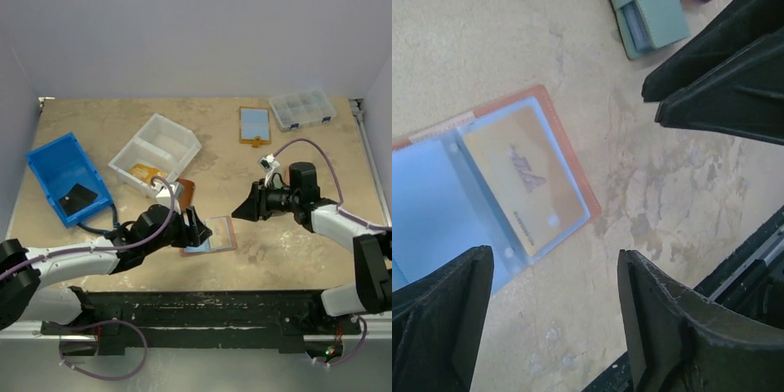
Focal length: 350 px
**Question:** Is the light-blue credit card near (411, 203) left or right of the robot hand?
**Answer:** Left

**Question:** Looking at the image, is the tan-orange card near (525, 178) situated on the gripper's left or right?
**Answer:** Left

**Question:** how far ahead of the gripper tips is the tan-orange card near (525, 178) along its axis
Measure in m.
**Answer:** 0.082 meters

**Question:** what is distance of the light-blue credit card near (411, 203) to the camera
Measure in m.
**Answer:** 0.183 meters

